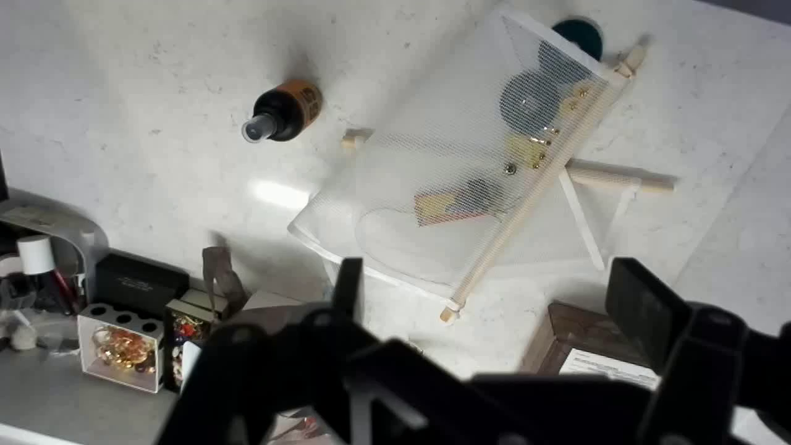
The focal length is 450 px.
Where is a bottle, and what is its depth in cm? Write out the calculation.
Pixel: (287, 107)
Edges: (270, 90), (293, 137)
Apparent size = √((293 - 270)² + (137 - 90)²) = 52 px
Real size ≈ 4.7 cm
Distance from the camera = focal length · real size / apparent size = 450 · 4.7 / 52 = 40.7 cm
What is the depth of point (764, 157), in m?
0.455
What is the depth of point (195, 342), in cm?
56.4
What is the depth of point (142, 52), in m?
0.484
